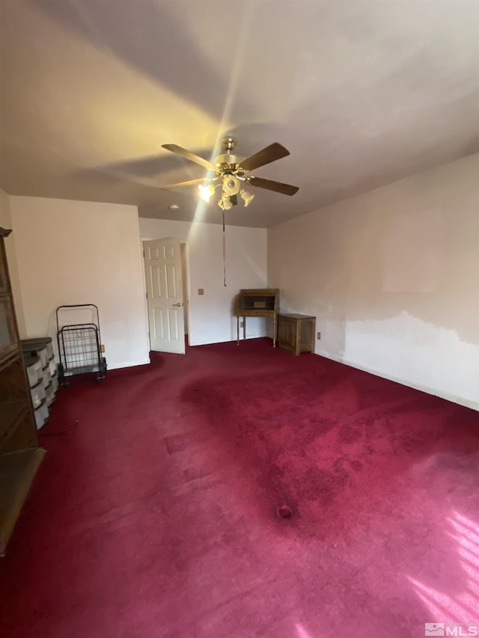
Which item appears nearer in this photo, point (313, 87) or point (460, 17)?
point (460, 17)

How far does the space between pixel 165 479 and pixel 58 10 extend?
2550mm

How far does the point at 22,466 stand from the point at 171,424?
112 cm

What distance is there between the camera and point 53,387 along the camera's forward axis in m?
2.99

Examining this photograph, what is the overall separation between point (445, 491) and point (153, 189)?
12.8 feet

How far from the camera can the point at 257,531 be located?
4.87 ft

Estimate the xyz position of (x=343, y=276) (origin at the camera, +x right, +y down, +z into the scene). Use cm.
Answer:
(161, -66, 404)

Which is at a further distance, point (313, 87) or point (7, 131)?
point (7, 131)

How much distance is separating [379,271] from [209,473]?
3.16m

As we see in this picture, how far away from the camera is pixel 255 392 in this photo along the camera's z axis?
321 centimetres

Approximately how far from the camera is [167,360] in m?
4.46

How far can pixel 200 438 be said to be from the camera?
2320 millimetres

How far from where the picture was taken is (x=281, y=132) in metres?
1.99

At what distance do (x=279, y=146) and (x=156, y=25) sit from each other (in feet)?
2.60

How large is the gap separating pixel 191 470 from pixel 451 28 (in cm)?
290

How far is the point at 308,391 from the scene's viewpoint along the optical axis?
321 cm

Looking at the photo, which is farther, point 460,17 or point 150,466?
point 150,466

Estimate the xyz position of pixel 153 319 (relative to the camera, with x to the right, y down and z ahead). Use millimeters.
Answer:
(-1610, 14, 4875)

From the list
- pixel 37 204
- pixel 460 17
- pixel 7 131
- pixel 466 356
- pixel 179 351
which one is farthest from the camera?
pixel 179 351

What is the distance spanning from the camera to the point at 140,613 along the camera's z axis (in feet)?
3.67

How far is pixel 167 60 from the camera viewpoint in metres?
1.32

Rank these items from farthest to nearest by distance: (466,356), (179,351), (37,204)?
(179,351), (37,204), (466,356)

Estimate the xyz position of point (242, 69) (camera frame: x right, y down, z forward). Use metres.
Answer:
(0.02, -1.32, 1.38)
